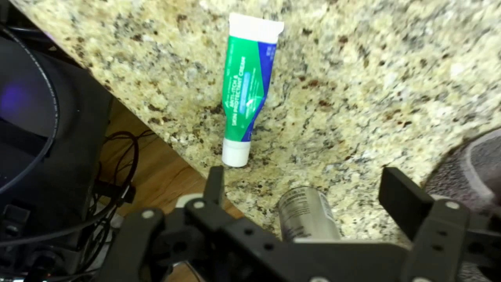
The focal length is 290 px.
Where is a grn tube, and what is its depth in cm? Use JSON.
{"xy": [255, 31], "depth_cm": 20.0}
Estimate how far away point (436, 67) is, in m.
0.224
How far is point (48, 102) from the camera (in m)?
0.374
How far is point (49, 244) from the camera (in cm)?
48.9
